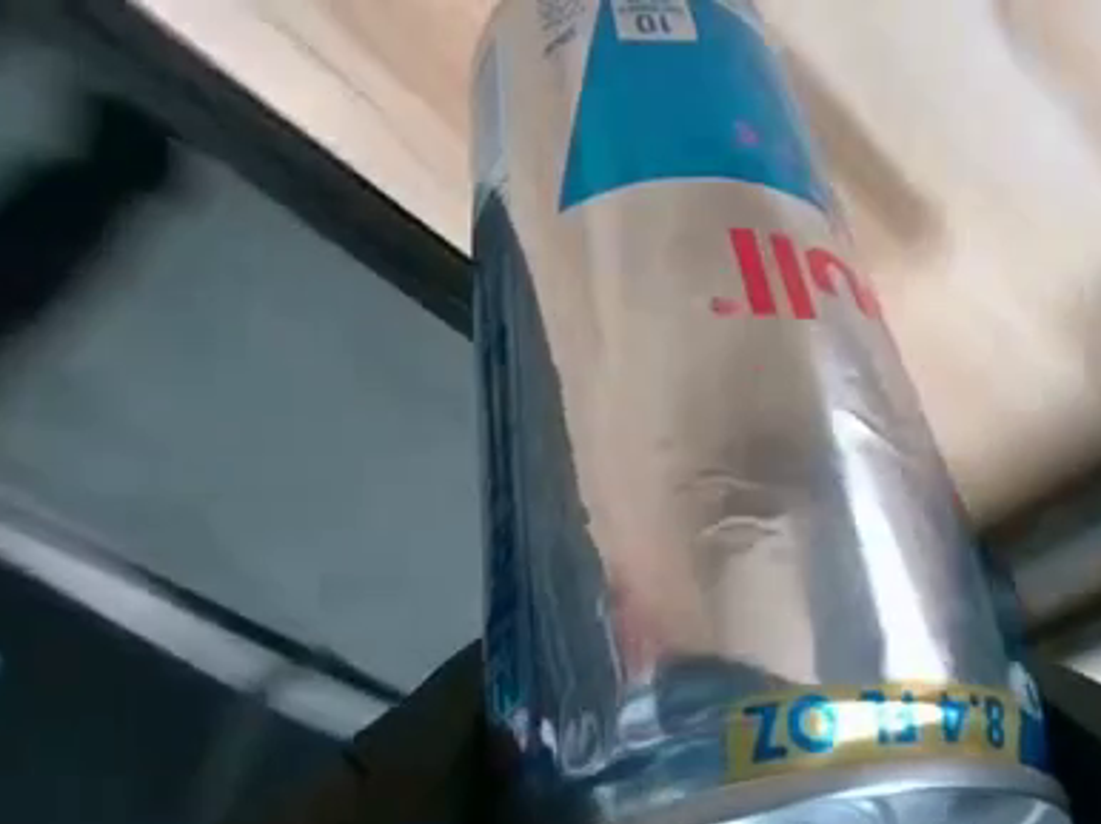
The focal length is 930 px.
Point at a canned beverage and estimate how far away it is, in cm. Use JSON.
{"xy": [765, 711], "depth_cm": 6.9}
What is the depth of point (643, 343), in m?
0.089
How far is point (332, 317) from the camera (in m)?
0.265
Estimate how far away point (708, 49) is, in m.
0.116
